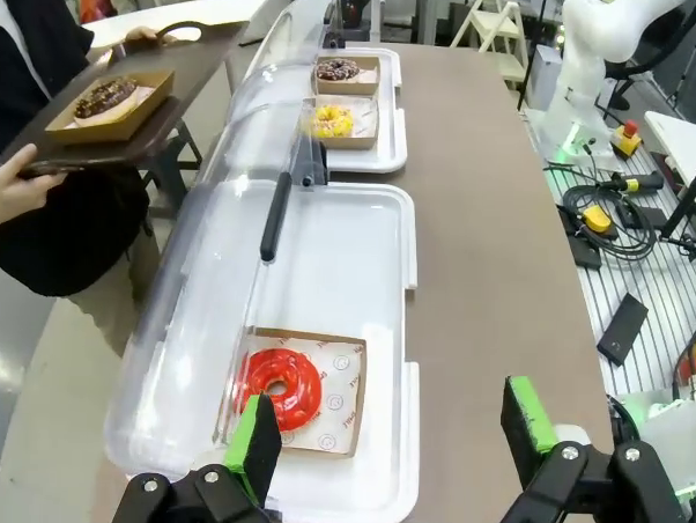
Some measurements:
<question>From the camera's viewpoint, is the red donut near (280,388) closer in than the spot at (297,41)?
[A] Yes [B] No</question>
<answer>A</answer>
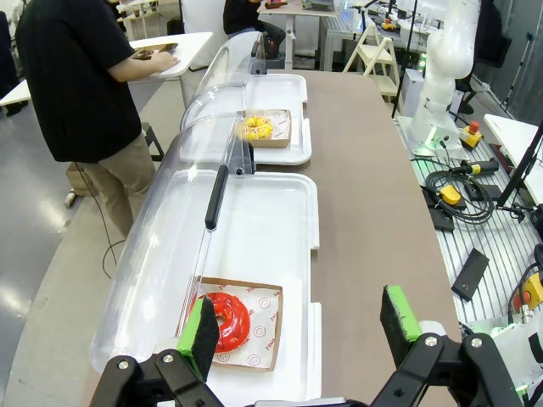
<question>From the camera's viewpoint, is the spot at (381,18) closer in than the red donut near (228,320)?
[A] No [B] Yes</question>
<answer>A</answer>
